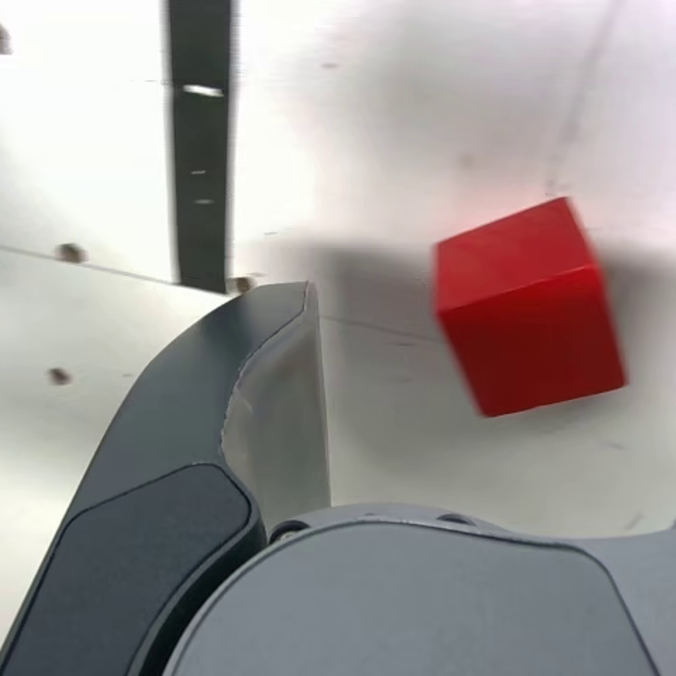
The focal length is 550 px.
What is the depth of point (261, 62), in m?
0.15
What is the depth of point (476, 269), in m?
0.15
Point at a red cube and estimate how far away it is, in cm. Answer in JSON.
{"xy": [521, 309], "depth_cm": 13.7}
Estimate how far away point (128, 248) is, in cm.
19.3
